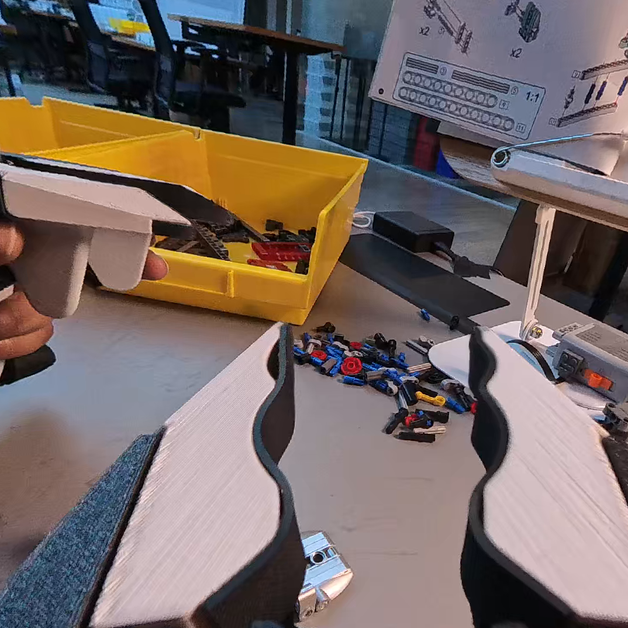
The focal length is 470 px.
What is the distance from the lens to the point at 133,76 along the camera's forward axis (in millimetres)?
4595

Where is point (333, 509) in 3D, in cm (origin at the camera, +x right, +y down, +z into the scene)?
(1.2, 10.7, 24.1)

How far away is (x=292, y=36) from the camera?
3.214 meters

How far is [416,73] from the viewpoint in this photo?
0.341m

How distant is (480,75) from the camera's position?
31.3 cm

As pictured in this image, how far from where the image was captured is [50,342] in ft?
1.226

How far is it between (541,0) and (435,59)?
69 millimetres

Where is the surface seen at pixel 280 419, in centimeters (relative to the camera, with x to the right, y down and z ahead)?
(-0.6, 2.4, 10.4)

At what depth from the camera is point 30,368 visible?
0.287 metres

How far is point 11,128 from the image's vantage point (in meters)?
0.657

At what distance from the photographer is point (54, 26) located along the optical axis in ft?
18.291

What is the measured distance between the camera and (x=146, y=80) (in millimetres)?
4664

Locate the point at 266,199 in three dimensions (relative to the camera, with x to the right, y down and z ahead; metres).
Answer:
(-0.053, -0.142, 0.663)
